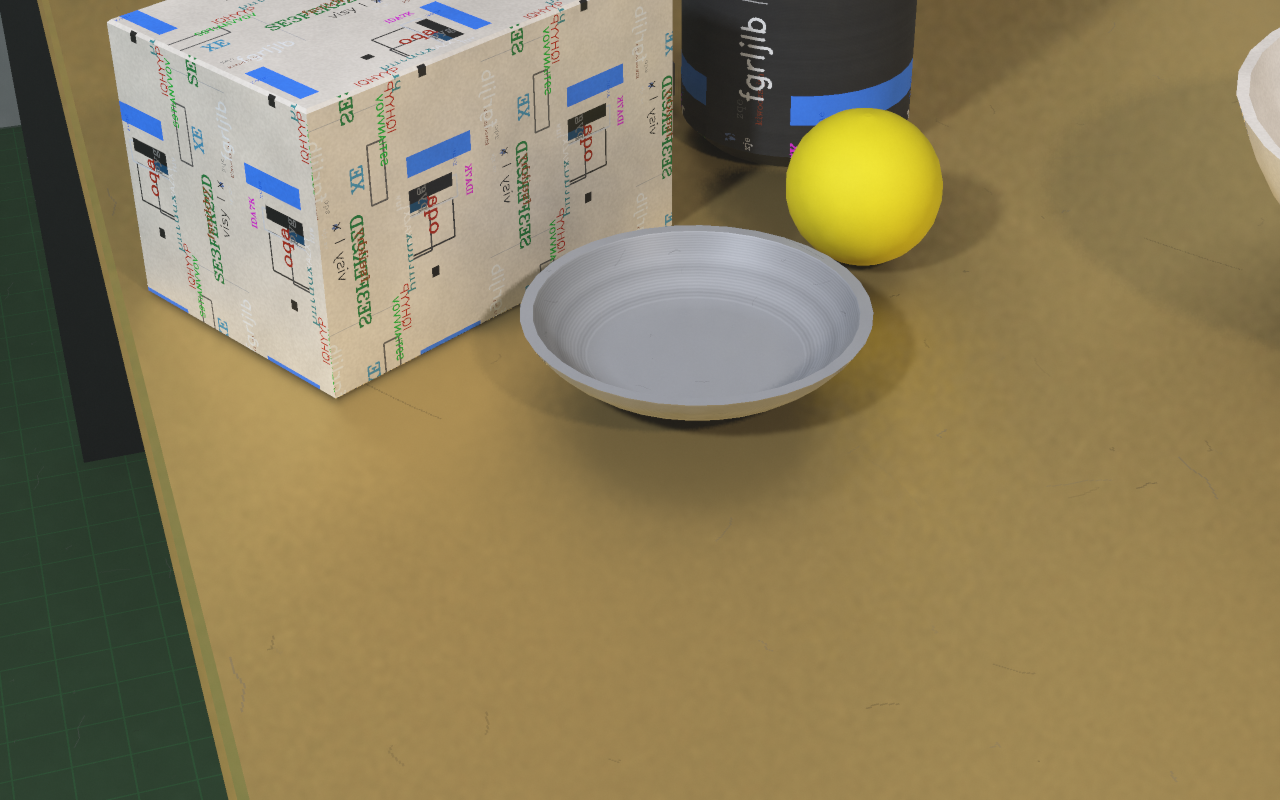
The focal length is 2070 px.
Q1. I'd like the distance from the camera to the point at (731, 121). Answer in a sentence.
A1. The point at (731, 121) lies at roughly 574 mm from the camera.

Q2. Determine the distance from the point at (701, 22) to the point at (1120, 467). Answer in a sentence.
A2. distance from the point at (701, 22) to the point at (1120, 467) is roughly 185 mm

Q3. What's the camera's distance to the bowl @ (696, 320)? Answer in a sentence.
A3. Relative to the camera, the bowl @ (696, 320) sits at a depth of 504 mm.

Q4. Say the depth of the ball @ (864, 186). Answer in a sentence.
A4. The ball @ (864, 186) has a depth from the camera of 508 mm.

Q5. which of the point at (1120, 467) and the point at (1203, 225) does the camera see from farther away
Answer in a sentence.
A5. Between the point at (1120, 467) and the point at (1203, 225), the one lying at greater depth is the point at (1203, 225).

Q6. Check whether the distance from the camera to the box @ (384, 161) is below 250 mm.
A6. nope

